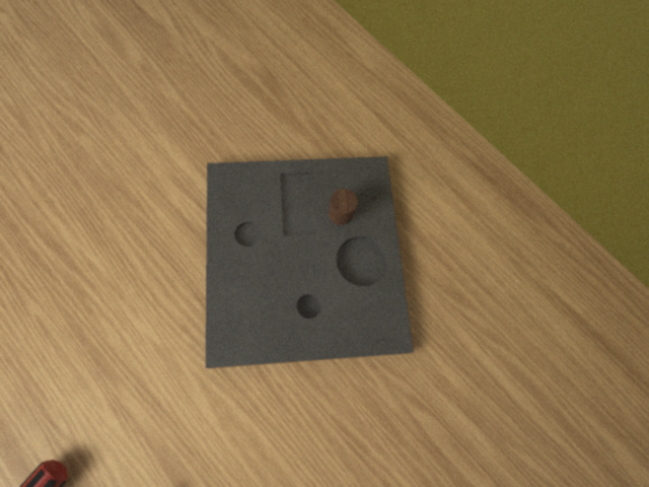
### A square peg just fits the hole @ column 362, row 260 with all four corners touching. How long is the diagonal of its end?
Roughly 5.4 centimeters.

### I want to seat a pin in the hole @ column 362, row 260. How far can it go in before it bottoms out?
Roughly 1.0 centimeters.

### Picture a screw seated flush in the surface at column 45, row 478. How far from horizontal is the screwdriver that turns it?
Roughly 83°.

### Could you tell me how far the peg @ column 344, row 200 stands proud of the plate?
Roughly 3.3 centimeters.

